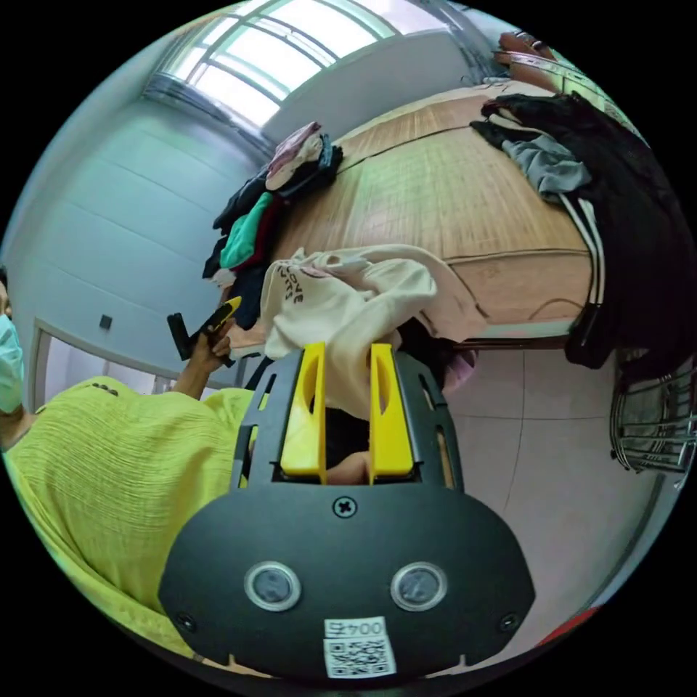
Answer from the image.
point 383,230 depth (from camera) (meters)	0.459
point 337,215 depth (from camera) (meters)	0.615
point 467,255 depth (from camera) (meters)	0.308
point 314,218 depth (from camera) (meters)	0.718
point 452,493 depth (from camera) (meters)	0.045
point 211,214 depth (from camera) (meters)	1.509
